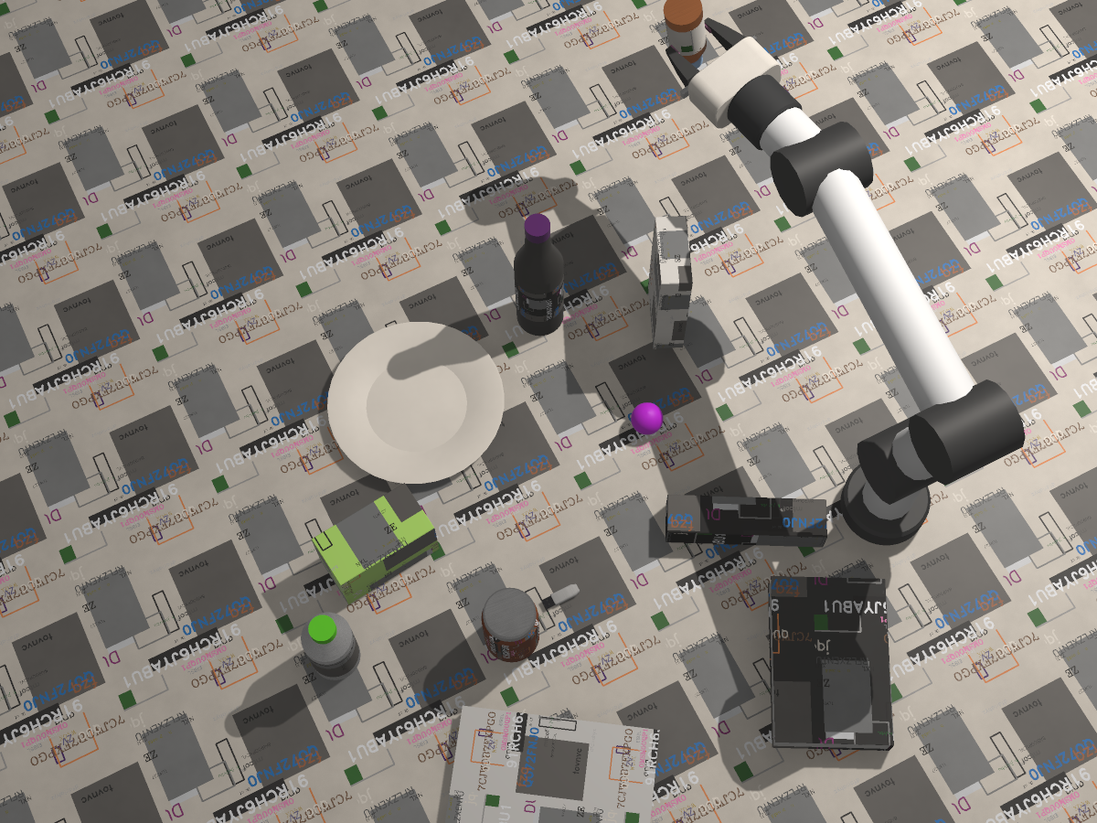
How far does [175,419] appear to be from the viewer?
2039mm

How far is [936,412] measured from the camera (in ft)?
5.359

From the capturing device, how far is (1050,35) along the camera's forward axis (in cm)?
225.1

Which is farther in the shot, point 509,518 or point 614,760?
point 509,518

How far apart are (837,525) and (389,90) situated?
84.2cm

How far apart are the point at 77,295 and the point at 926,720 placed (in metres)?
1.178

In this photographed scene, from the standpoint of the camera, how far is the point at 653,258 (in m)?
2.001

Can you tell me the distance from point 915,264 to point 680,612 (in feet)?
1.840

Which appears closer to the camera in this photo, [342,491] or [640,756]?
[640,756]

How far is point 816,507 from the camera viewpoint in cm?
194.5

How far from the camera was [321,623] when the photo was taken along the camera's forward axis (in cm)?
180.9

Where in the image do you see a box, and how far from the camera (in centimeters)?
(669, 282), 190.9 centimeters

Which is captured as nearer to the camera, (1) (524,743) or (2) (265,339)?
(1) (524,743)

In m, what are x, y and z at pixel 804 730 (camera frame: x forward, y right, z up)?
(1.849, 0.289, -0.360)

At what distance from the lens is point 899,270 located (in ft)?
5.639

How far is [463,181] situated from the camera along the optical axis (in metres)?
2.169

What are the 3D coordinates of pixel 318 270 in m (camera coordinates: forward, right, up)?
(2.119, -0.297, 0.183)

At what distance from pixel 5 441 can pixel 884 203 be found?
3.815 feet

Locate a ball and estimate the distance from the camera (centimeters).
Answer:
[646, 418], 199.2 centimeters
